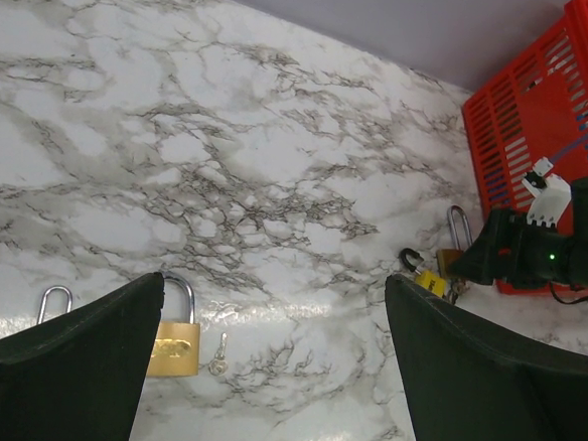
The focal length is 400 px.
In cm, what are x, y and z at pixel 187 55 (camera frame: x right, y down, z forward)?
(-13.6, -21.0, 50.6)

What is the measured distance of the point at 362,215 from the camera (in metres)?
0.569

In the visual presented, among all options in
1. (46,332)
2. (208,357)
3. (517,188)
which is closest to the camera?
(46,332)

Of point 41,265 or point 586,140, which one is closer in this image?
point 41,265

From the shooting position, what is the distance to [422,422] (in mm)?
109

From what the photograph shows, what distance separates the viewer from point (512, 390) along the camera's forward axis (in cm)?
6.4

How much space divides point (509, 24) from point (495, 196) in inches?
11.26

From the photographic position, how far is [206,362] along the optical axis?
40.0 cm

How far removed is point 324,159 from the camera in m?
0.565

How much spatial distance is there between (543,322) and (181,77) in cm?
72.4

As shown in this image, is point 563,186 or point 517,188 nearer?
point 563,186

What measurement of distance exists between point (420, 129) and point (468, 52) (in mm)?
175

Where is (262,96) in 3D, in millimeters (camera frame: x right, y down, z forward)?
(-44, -170, 546)

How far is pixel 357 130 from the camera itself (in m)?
0.619

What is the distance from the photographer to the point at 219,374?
0.403 meters

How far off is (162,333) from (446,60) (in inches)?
26.87

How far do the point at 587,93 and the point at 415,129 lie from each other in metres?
0.242

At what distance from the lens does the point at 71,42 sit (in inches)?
17.15

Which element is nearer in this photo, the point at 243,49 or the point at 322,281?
the point at 322,281

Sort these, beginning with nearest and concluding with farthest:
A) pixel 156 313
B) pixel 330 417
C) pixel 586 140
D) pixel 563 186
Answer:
pixel 156 313, pixel 330 417, pixel 563 186, pixel 586 140

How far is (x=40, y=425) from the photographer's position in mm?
77

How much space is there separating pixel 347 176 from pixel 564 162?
0.319m

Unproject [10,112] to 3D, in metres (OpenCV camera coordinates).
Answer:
(-0.278, -0.106, 0.383)
